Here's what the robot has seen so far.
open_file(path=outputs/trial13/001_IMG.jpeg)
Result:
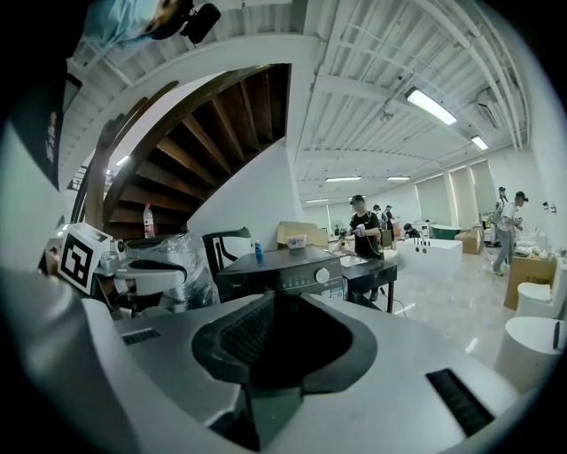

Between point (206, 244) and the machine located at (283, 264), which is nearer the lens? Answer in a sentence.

Between point (206, 244) and the machine located at (283, 264), the nearer to the camera turns out to be the machine located at (283, 264).

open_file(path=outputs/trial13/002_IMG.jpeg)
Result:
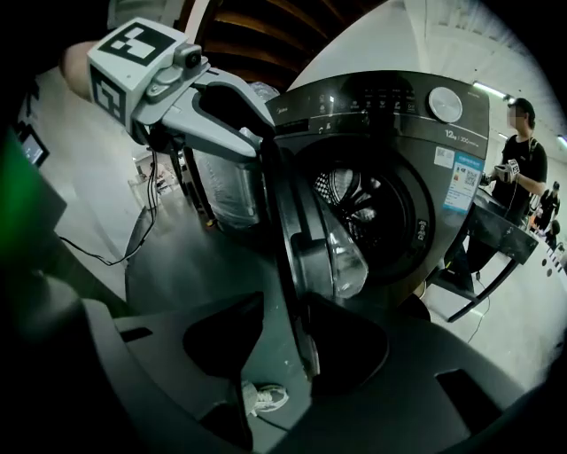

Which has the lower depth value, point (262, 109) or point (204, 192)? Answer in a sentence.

Out of point (262, 109) and point (204, 192), closest to the camera is point (262, 109).

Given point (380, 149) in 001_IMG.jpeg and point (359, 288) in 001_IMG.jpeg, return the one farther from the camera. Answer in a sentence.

Ranking point (380, 149) in 001_IMG.jpeg and point (359, 288) in 001_IMG.jpeg by depth, the farther comes out as point (380, 149) in 001_IMG.jpeg.

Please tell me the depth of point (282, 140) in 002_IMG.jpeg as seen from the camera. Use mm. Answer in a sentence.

From where the picture was taken, point (282, 140) in 002_IMG.jpeg is about 379 mm away.

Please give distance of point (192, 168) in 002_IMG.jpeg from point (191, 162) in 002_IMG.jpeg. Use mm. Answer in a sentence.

Point (192, 168) in 002_IMG.jpeg and point (191, 162) in 002_IMG.jpeg sit about 56 mm from each other.

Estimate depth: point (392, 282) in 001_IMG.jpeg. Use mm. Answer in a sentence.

The camera sees point (392, 282) in 001_IMG.jpeg at a depth of 1006 mm.

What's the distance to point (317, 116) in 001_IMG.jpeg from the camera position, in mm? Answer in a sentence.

The camera sees point (317, 116) in 001_IMG.jpeg at a depth of 1696 mm.

